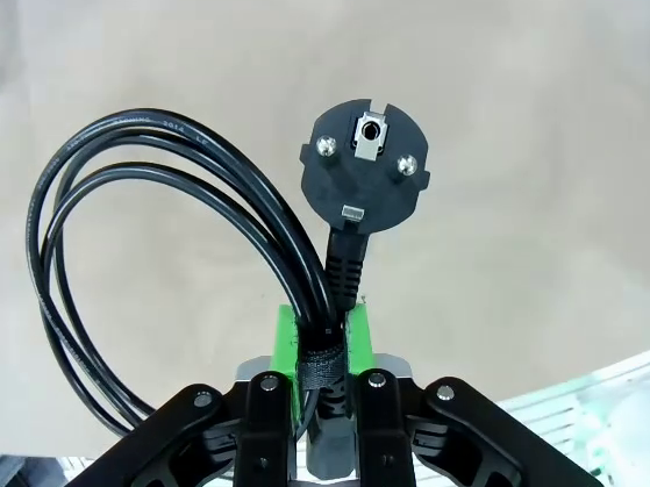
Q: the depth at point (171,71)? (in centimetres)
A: 28.1
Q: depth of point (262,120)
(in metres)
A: 0.287
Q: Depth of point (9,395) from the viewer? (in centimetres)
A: 36.4
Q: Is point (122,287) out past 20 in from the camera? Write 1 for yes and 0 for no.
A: 0
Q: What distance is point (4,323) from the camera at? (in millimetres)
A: 342
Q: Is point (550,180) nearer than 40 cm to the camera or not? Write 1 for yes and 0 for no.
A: 1
